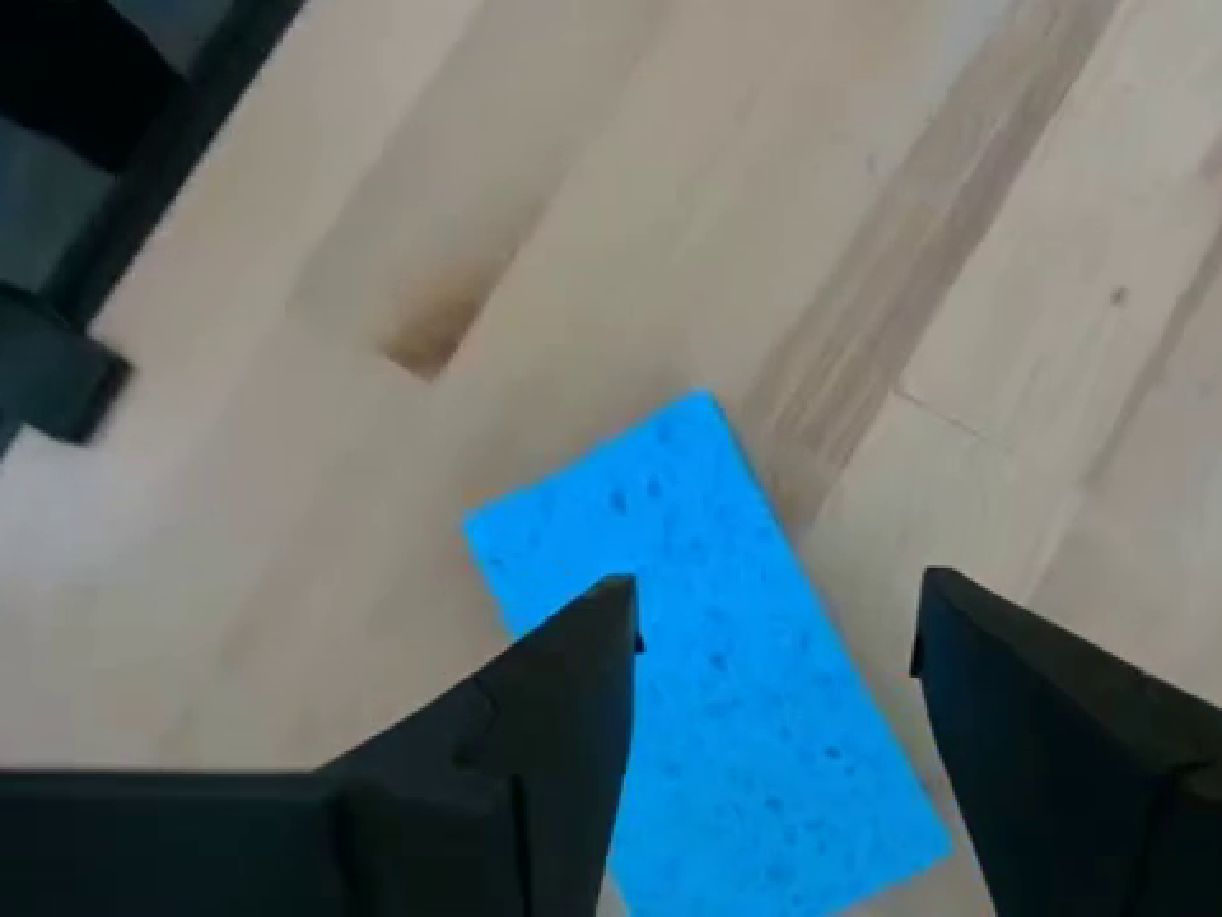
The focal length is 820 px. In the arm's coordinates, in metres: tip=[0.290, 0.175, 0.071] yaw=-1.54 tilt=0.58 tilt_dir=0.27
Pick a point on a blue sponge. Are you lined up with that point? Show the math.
Blue sponge: at (780, 818)
Spot straight below the gripper: (788, 612)
Gap right in the image: about -0.002 m
Gap up in the image: about -0.038 m
Image right, in the arm's axes = (cos(yaw), sin(yaw)) = (cos(-1.54), sin(-1.54)) = (0.031, -1.000)
Image up, in the arm's axes = (-sin(yaw), cos(yaw)) = (1.000, 0.031)
Move = gap right * image right + gap up * image up = -0.002 * (0.031, -1.000) + (-0.038) * (1.000, 0.031) = (-0.038, 0.001) m
Target = tip + move = (0.290, 0.175) + (-0.038, 0.001) = (0.252, 0.176) m
Distance to move = sqrt((-0.038)^2 + 0.001^2) = 0.038 m
Lined up (within 0.02 m)? 0.038 >= 0.02, so no
